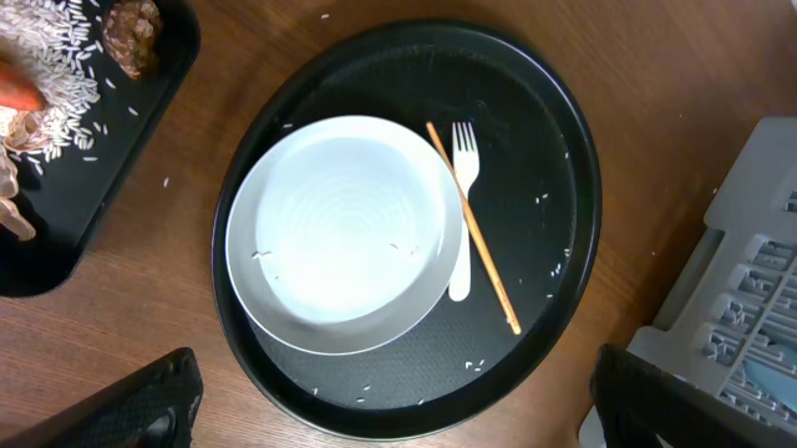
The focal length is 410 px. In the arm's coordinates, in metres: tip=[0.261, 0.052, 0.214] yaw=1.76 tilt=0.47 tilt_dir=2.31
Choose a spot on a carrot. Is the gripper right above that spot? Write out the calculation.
Carrot: pixel (20, 95)
Where the gripper would land: (279, 209)
Offset right in the picture ≈ -0.134 m
Offset up in the picture ≈ 0.075 m
Picture right, in the arm's axes = (cos(yaw), sin(yaw)) = (cos(1.76), sin(1.76)) = (-0.188, 0.982)
Picture up, in the arm's axes = (-sin(yaw), cos(yaw)) = (-0.982, -0.188)
Move = offset right × picture right + offset up × picture up = -0.134 × (-0.188, 0.982) + 0.075 × (-0.982, -0.188) = (-0.048, -0.146) m
Target = tip + move = (0.261, 0.052) + (-0.048, -0.146) = (0.213, -0.094) m
Length of the move = √((-0.048)² + (-0.146)²) = 0.154 m
Lined up (within 0.02 m)? 0.154 ≥ 0.02, so no
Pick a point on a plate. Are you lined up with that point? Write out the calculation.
Plate: pixel (344, 228)
Where the gripper would land: (279, 209)
Offset right in the picture ≈ 0.049 m
Offset up in the picture ≈ -0.019 m
Picture right, in the arm's axes = (cos(yaw), sin(yaw)) = (cos(1.76), sin(1.76)) = (-0.188, 0.982)
Picture up, in the arm's axes = (-sin(yaw), cos(yaw)) = (-0.982, -0.188)
Move = offset right × picture right + offset up × picture up = 0.049 × (-0.188, 0.982) + (-0.019) × (-0.982, -0.188) = (0.009, 0.052) m
Target = tip + move = (0.261, 0.052) + (0.009, 0.052) = (0.270, 0.104) m
Length of the move = √(0.009² + 0.052²) = 0.053 m
Lined up (within 0.02 m)? 0.053 ≥ 0.02, so no
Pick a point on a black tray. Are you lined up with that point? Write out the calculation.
Black tray: pixel (441, 72)
Where the gripper would land: (279, 209)
Offset right in the picture ≈ 0.132 m
Offset up in the picture ≈ 0.104 m
Picture right, in the arm's axes = (cos(yaw), sin(yaw)) = (cos(1.76), sin(1.76)) = (-0.188, 0.982)
Picture up, in the arm's axes = (-sin(yaw), cos(yaw)) = (-0.982, -0.188)
Move = offset right × picture right + offset up × picture up = 0.132 × (-0.188, 0.982) + 0.104 × (-0.982, -0.188) = (-0.127, 0.110) m
Target = tip + move = (0.261, 0.052) + (-0.127, 0.110) = (0.134, 0.162) m
Length of the move = √((-0.127)² + 0.110²) = 0.168 m
Lined up (within 0.02 m)? 0.168 ≥ 0.02, so no
